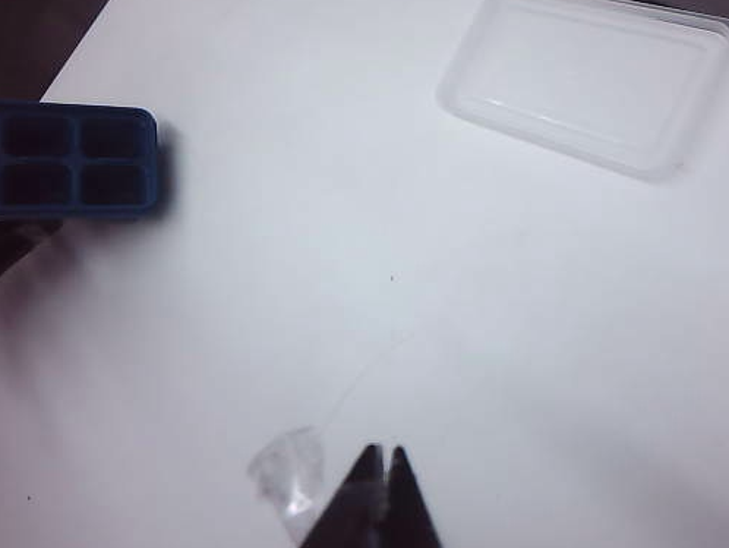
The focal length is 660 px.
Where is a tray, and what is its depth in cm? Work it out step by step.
Pixel: (62, 157)
Opposite edges: (67, 104), (67, 219)
Size in the image = 219 - 104 = 115 px
Actual size: about 5.9 cm
Depth = focal length * actual size / size in the image = 660 * 5.9 / 115 = 33.9 cm
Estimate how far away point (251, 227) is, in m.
0.34
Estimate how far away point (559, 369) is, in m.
0.25
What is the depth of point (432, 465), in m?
0.26
